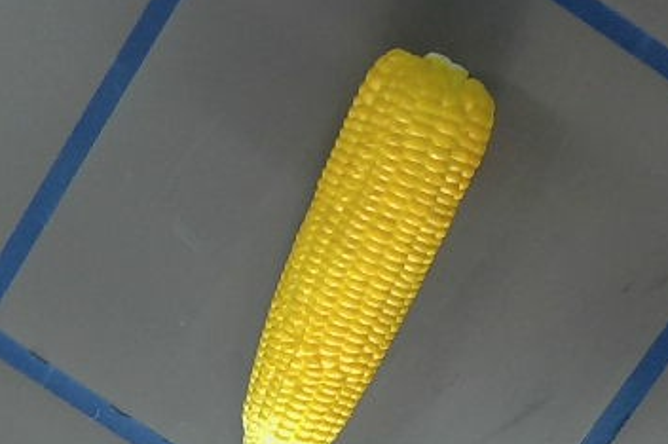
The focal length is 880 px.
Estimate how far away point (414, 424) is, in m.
0.35
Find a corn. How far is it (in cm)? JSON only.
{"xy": [405, 162], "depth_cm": 29.6}
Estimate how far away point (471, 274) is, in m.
0.35
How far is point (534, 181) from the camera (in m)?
0.34
